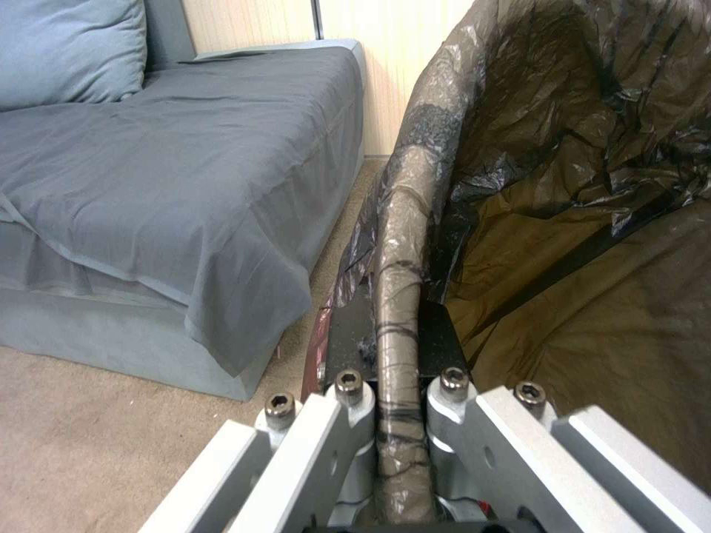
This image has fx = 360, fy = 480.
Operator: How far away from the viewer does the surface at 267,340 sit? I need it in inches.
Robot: roughly 21.5 in
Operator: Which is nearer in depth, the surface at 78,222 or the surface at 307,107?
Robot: the surface at 78,222
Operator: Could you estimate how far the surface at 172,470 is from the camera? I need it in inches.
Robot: roughly 22.4 in
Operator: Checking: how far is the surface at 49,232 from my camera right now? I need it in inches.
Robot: roughly 20.1 in
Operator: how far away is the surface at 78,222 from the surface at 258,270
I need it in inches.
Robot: roughly 10.1 in
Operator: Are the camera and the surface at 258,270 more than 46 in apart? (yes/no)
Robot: no
